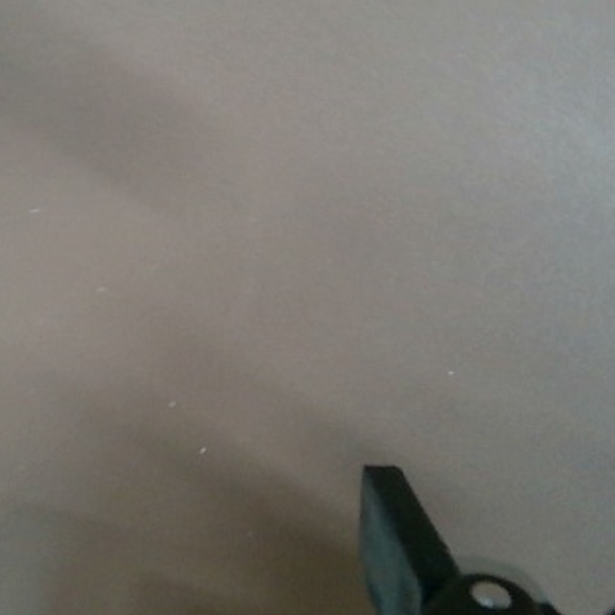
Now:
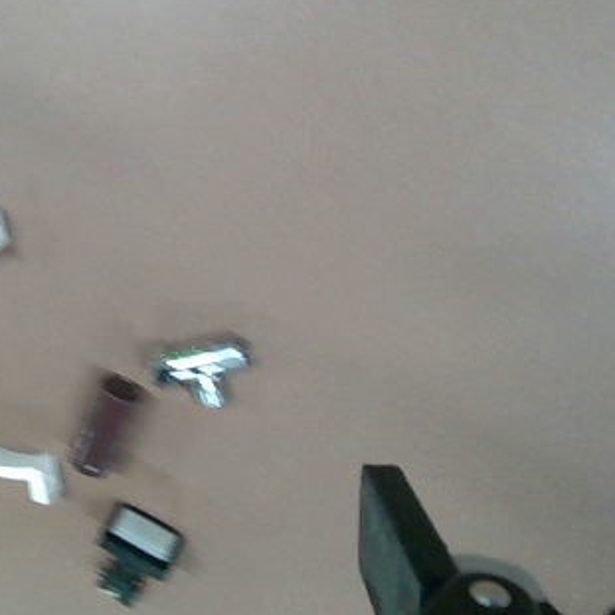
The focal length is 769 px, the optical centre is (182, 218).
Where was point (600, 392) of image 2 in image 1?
[256, 168]
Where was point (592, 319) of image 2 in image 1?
[254, 53]
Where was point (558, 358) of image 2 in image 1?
[202, 112]
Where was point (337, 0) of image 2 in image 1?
out of view
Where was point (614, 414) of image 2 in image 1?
[272, 202]
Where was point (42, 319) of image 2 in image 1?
out of view
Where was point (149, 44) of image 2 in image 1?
out of view
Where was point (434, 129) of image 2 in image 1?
out of view
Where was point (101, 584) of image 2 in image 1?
out of view
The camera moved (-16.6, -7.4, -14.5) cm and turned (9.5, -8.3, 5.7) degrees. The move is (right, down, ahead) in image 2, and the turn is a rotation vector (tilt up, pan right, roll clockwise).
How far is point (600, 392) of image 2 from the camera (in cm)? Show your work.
In image 1: (256, 168)
Lens distortion: small
Corrected for the turn = (256, 168) rotated by (-9.5, 8.3, -5.7) degrees = (372, 283)
Shift in x = 372 − 600 = -228 px
Pixels from centre = 372 − 182 = 190 px
Depth = (focal length × move right − pixels from centre × move ahead) / shift = (769 × (-16.6) − 190 × (-14.5)) / (-228) = (-12765.4 − (-2755)) / (-228) = -10010.4 / (-228) = 43.9 cm
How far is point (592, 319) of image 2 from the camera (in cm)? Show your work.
In image 1: (254, 53)
Lens distortion: small
Corrected for the turn = (254, 53) rotated by (-9.5, 8.3, -5.7) degrees = (355, 169)
Shift in x = 355 − 592 = -237 px
Pixels from centre = 355 − 182 = 173 px
Depth = (focal length × move right − pixels from centre × move ahead) / shift = (769 × (-16.6) − 173 × (-14.5)) / (-237) = (-12765.4 − (-2508.5)) / (-237) = -10256.9 / (-237) = 43.3 cm
